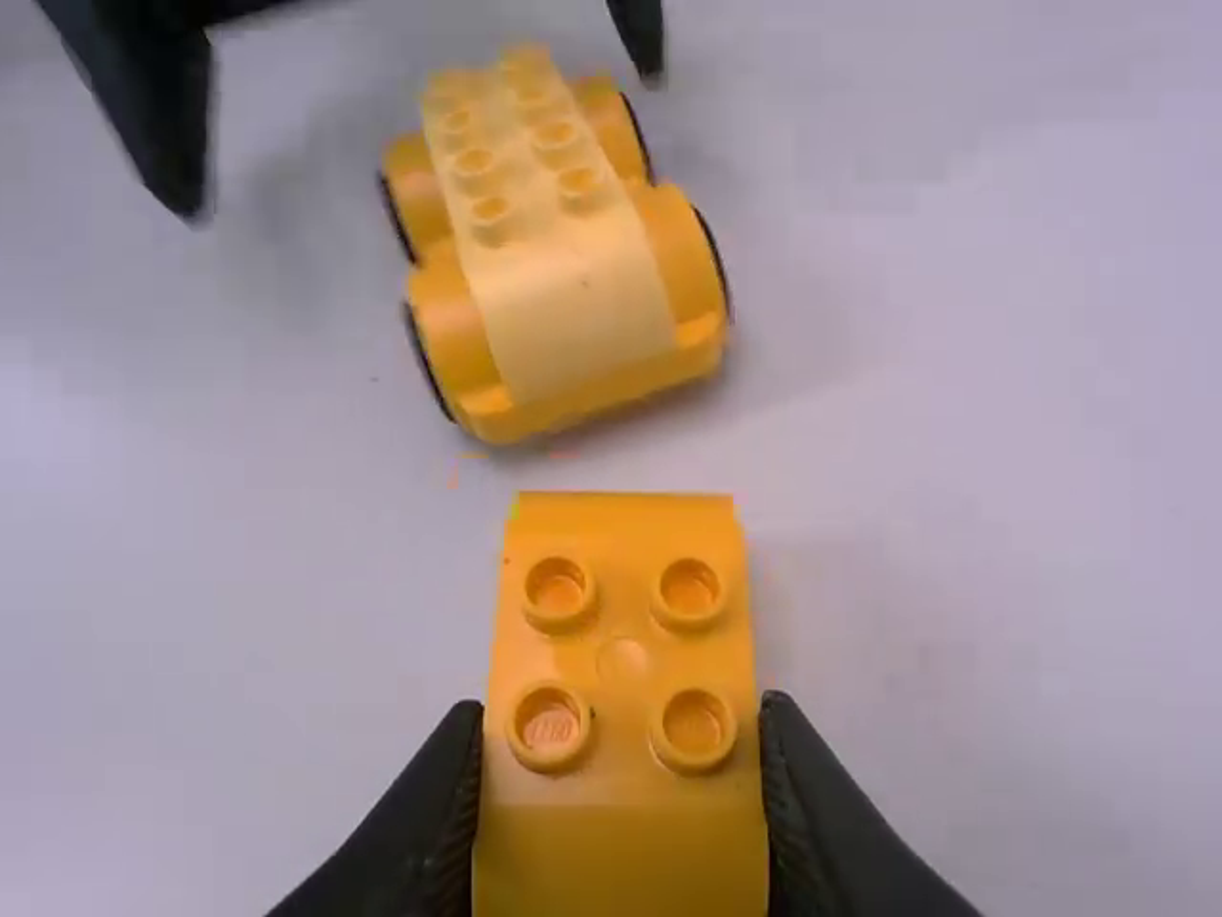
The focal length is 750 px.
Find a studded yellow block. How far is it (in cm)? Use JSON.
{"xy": [621, 807], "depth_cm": 8.5}
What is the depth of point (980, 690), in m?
0.117
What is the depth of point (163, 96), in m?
0.148
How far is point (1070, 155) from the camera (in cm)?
18.0
